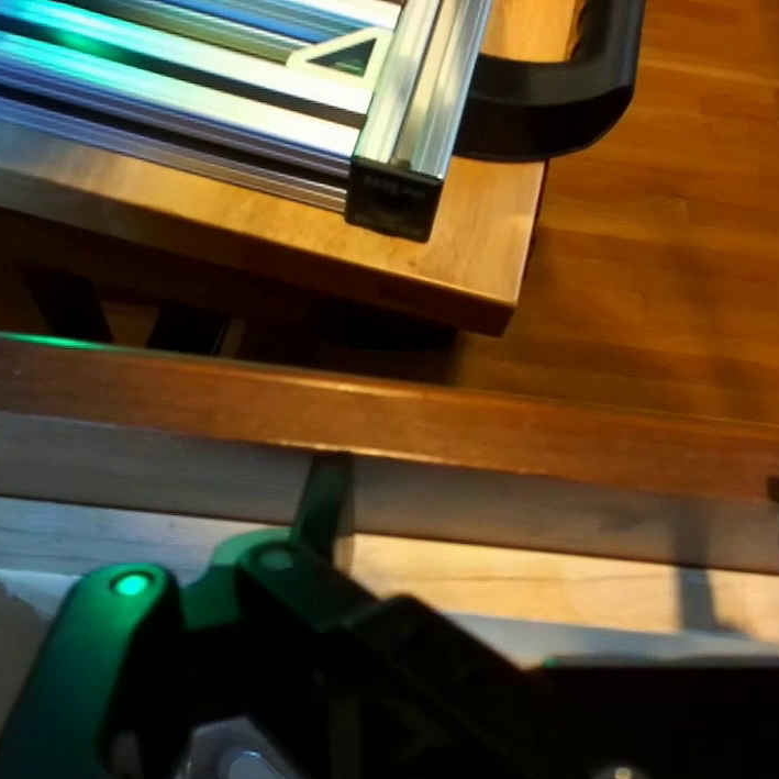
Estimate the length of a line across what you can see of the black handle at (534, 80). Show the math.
True span ≈ 7.9 cm
Edges: (473, 80), (635, 80)
Span in the image = 635 − 473 = 162 px
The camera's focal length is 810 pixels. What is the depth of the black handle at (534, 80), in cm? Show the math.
Depth = focal length × true span ÷ span in the image = 810 × 7.9 ÷ 162 = 39.5 cm
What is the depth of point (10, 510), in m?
0.19
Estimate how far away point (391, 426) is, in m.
0.16
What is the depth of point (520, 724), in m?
0.08
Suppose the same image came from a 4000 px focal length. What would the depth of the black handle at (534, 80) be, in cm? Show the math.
Depth = focal length × true span ÷ span in the image = 4000 × 7.9 ÷ 162 = 195.1 cm
